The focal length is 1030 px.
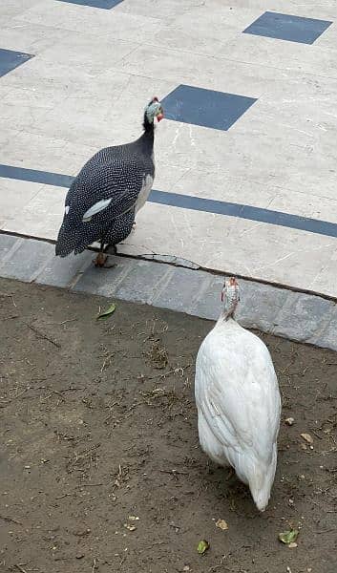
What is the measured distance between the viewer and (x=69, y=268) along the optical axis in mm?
6148

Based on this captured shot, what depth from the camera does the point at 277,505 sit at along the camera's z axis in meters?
4.53

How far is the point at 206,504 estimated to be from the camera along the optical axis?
4.53m

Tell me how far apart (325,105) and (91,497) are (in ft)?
14.9

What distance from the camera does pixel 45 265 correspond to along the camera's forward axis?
614cm

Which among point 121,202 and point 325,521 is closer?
point 325,521

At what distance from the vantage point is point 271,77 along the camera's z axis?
8492 mm

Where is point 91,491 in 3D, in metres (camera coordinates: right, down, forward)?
(-0.35, 0.92, 4.59)

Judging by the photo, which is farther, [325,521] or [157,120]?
[157,120]

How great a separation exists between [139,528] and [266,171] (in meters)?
3.40

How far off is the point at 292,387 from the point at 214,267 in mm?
1135

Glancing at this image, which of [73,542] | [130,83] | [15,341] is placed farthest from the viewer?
[130,83]

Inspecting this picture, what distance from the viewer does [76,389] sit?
17.1 ft

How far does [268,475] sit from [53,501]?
98 centimetres

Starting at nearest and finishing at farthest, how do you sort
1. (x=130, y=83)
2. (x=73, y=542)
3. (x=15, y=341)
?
(x=73, y=542)
(x=15, y=341)
(x=130, y=83)

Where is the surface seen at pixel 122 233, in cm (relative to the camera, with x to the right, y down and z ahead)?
(-27, -31, 598)

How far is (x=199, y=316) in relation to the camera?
576 cm

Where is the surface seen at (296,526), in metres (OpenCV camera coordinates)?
(0.55, 1.04, 4.42)

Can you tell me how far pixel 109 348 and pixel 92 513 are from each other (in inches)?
47.8

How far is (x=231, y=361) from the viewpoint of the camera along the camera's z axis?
451cm

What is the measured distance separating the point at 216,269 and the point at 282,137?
1.86 m

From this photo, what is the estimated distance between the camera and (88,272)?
6133 mm

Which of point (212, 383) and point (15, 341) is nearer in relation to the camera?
point (212, 383)
